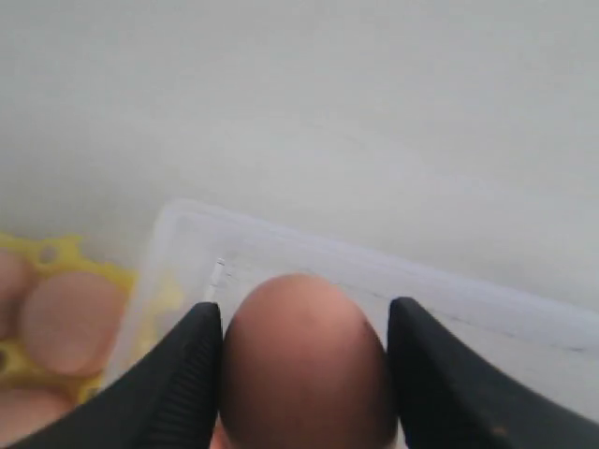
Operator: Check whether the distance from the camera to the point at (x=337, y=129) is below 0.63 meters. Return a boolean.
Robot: true
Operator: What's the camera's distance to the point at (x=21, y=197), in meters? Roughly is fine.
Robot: Its depth is about 0.27 meters.
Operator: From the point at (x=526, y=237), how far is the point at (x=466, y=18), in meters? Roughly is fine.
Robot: That's roughly 0.13 meters.
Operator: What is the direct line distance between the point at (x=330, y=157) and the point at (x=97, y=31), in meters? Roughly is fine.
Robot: approx 0.17 meters
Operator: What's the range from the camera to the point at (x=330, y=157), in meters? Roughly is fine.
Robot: Depth: 0.25 meters.
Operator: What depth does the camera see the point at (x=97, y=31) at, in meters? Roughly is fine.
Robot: 0.29 meters, roughly.
